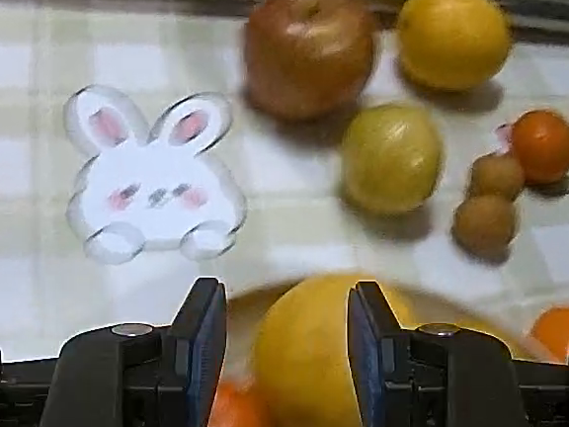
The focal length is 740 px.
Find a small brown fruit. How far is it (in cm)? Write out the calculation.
Position in the image: (485, 222)
Opposite edges: (474, 254), (494, 195)
Span in the image = √((494 - 474)² + (254 - 195)²) = 62 px
Real span ≈ 2.8 cm
Depth = focal length · real span / span in the image = 740 · 2.8 / 62 = 33.4 cm
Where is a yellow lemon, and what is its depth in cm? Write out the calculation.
Position in the image: (452, 31)
Opposite edges: (397, 45), (509, 30)
Span in the image = √((509 - 397)² + (45 - 30)²) = 113 px
Real span ≈ 6.0 cm
Depth = focal length · real span / span in the image = 740 · 6.0 / 113 = 39.3 cm
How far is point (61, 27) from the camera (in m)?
0.364
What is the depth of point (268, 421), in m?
0.223
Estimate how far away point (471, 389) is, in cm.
8.7
